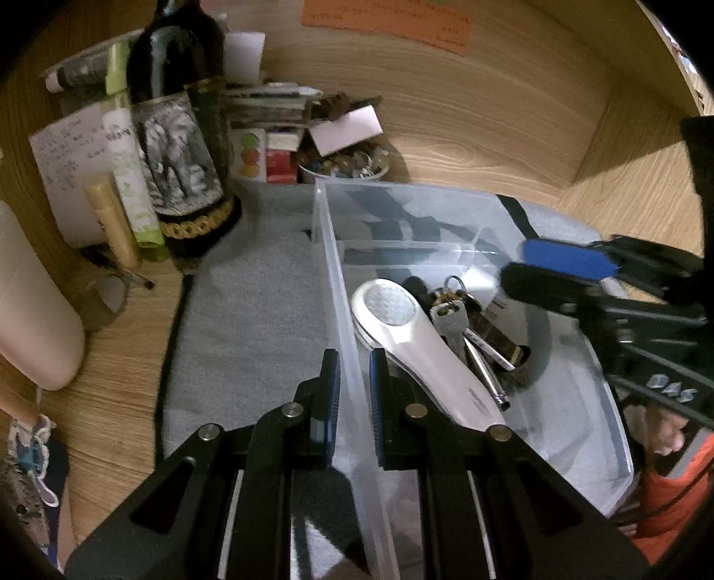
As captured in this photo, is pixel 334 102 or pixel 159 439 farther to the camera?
pixel 334 102

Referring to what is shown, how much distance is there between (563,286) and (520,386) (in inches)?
5.22

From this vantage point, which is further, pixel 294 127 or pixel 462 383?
pixel 294 127

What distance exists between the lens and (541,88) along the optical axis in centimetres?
26.0

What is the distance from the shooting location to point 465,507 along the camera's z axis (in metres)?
0.04

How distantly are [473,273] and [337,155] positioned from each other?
18.7cm

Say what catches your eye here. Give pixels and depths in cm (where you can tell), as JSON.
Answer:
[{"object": "grey mat", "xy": [250, 304], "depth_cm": 19.6}, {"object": "silver handheld magnifier", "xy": [419, 344], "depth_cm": 15.8}, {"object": "clear plastic bin", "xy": [330, 250]}, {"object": "divider", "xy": [410, 244], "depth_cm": 24.0}, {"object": "desk", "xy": [468, 125], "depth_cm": 32.2}]

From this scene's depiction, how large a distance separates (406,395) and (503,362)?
4.68 inches

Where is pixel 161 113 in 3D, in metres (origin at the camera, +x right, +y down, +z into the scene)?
(-0.114, -0.102, 0.104)

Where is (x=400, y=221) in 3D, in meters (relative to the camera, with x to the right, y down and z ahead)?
(0.035, -0.054, 0.217)

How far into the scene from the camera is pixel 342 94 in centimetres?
24.2

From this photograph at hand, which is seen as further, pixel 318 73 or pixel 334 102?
pixel 318 73

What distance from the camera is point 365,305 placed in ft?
0.54

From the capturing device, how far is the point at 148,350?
0.16 metres

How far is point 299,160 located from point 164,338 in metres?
0.21

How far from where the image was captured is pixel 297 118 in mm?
202

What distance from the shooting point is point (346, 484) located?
0.13 metres

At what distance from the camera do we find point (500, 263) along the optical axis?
0.716 feet
